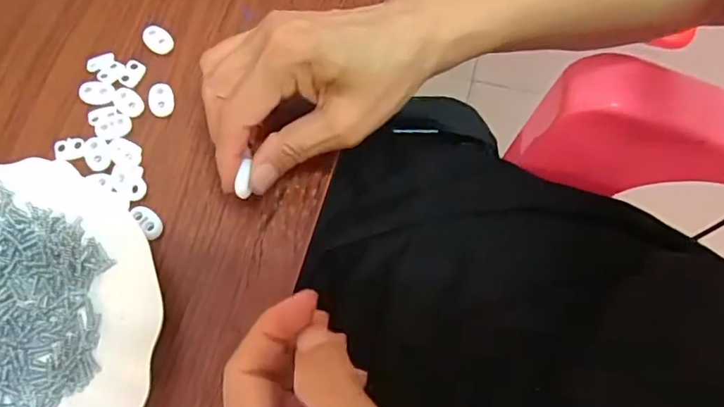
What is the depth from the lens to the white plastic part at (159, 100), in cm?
34.1
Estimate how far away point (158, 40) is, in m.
0.35
